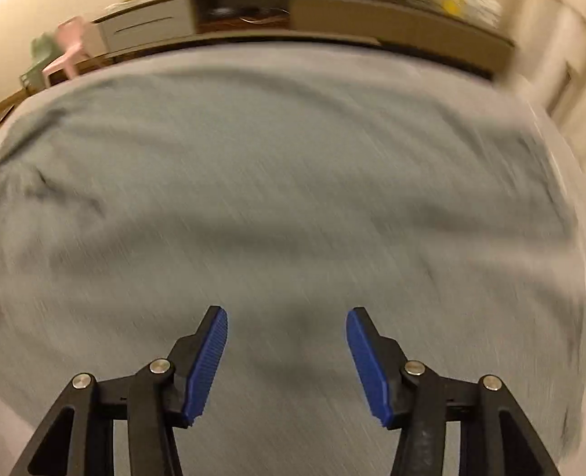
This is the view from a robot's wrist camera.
How much is the distance from point (326, 166) to point (357, 182)?
(A) 33 millimeters
(B) 66 millimeters
A

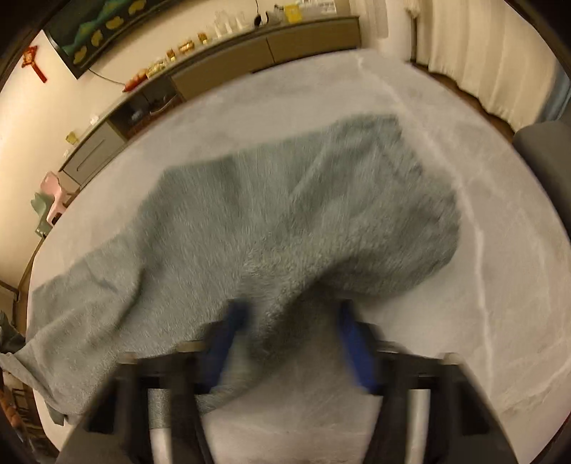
How much is the distance from point (143, 83) to point (401, 275)?
(A) 3212 millimeters
(B) 6591 millimeters
(C) 1565 millimeters
C

